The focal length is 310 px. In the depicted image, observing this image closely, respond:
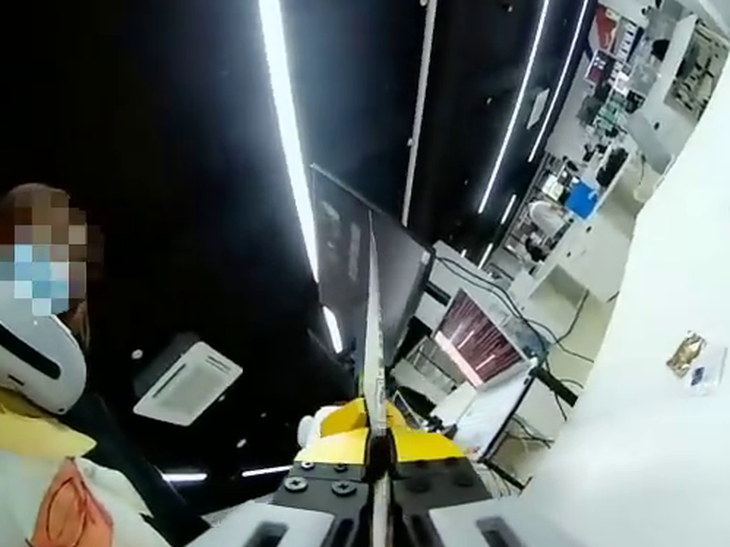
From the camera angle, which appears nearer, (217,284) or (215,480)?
(217,284)

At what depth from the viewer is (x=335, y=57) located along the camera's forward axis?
193.8cm

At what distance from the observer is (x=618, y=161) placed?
1.743 metres

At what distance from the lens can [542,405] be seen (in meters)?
1.782

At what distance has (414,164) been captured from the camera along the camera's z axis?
350.5cm

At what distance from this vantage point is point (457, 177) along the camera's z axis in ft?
14.556

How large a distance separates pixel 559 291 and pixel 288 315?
3360mm

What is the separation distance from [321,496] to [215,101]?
2.126 meters

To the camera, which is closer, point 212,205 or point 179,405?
point 212,205

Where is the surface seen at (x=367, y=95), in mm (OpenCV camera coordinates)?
(10, -1574, 2414)

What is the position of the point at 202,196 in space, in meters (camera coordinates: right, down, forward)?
(-1.160, -0.562, 1.953)

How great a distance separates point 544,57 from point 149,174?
232.81 inches

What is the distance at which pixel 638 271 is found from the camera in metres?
0.575

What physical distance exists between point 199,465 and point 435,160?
18.374 ft

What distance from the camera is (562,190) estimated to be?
5.169m

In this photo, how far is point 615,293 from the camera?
2.244 metres

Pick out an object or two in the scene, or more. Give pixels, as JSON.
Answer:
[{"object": "table", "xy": [676, 454]}, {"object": "gold packet", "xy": [683, 351]}]

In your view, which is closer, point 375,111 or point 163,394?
point 163,394
